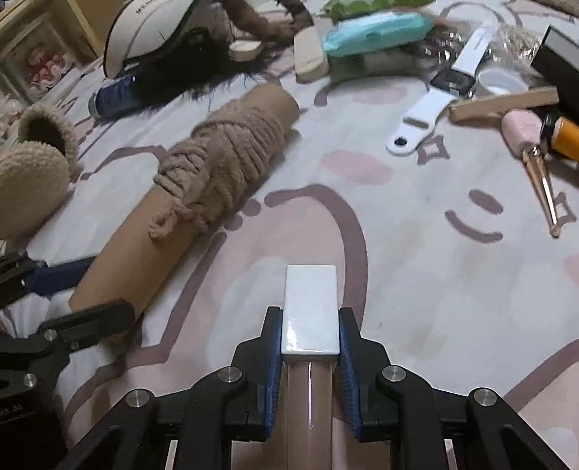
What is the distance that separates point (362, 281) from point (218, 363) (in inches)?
3.14

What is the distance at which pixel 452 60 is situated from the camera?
222 mm

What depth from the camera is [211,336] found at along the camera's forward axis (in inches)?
5.61

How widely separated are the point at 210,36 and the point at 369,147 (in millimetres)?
266

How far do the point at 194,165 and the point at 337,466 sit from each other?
0.17 metres

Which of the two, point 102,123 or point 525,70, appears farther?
point 102,123

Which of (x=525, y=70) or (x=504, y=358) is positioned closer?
(x=504, y=358)

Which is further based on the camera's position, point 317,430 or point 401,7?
point 401,7

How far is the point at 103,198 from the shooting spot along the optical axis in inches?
9.11

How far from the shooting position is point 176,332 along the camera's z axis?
0.15 metres

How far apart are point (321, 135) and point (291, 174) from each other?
1.64 inches

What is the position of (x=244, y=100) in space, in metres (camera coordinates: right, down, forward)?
(-0.031, -0.091, 0.192)

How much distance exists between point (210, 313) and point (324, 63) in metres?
0.25

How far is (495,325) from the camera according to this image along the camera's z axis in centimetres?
11.0

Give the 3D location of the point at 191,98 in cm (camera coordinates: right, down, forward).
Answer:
(-10.9, -15.0, 29.8)

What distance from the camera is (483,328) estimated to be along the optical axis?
0.367ft

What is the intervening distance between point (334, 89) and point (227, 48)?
0.550ft

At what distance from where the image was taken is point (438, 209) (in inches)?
6.01

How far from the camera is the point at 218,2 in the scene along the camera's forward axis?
0.958 ft

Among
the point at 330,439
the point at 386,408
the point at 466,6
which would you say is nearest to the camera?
the point at 386,408

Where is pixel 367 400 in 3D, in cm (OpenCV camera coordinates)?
(2.0, 4.4, 7.0)

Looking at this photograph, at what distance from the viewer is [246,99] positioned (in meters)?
0.19

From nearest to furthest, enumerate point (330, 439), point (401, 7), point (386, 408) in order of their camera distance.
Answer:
point (386, 408) < point (330, 439) < point (401, 7)
